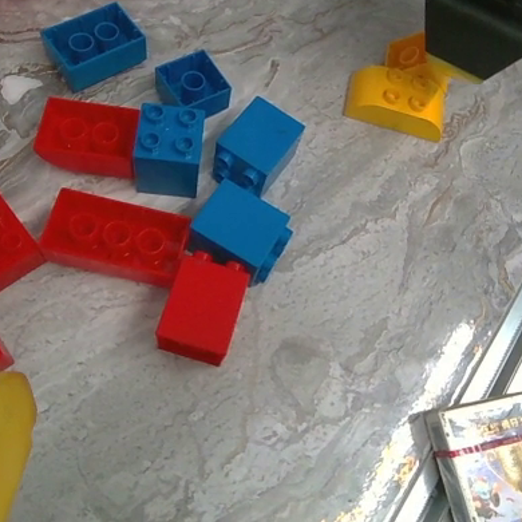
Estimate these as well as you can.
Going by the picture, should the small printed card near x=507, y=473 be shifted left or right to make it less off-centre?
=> left
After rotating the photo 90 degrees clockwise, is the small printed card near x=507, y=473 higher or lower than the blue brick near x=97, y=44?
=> lower
